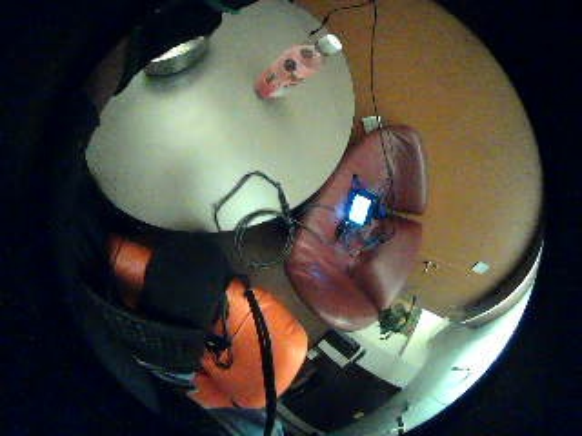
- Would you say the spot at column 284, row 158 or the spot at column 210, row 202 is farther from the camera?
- Checking the spot at column 284, row 158 against the spot at column 210, row 202, the farther from the camera turns out to be the spot at column 284, row 158.
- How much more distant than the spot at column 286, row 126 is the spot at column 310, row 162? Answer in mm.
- The range offset of the spot at column 310, row 162 beyond the spot at column 286, row 126 is 65 mm.
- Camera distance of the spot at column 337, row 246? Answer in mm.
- Relative to the camera, the spot at column 337, row 246 sits at a depth of 517 mm.
